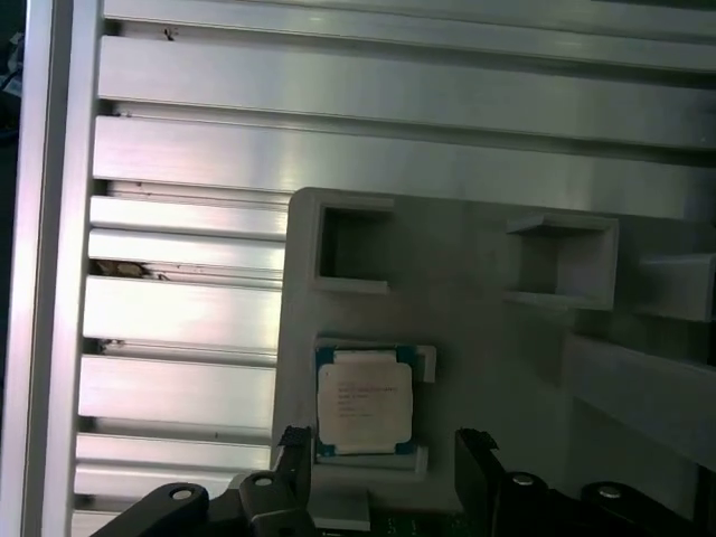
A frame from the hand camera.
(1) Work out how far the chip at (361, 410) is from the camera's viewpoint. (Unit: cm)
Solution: roughly 20.2 centimeters
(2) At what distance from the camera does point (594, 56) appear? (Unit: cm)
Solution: roughly 22.3 centimeters
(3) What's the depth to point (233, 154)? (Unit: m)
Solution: roughly 0.219 meters
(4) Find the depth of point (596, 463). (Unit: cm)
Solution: roughly 22.1 centimeters
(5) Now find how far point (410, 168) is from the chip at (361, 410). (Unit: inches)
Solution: roughly 4.7 inches
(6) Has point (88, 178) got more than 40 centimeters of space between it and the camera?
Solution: no
